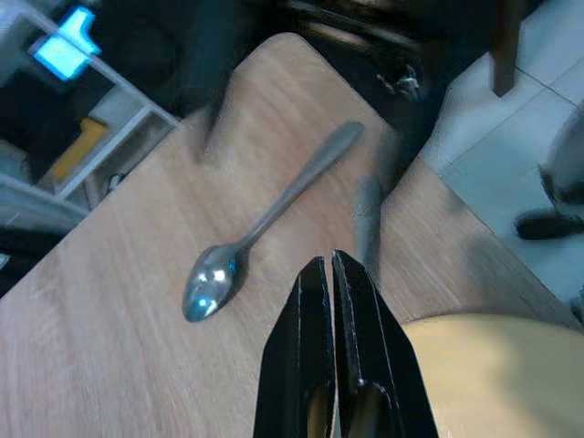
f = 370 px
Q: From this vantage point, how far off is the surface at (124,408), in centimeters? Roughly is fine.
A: The camera is 27 cm from the surface at (124,408).
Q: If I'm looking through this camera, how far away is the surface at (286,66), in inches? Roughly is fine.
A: 12 in or so.
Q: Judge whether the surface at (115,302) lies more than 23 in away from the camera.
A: no
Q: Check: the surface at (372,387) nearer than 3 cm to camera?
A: no
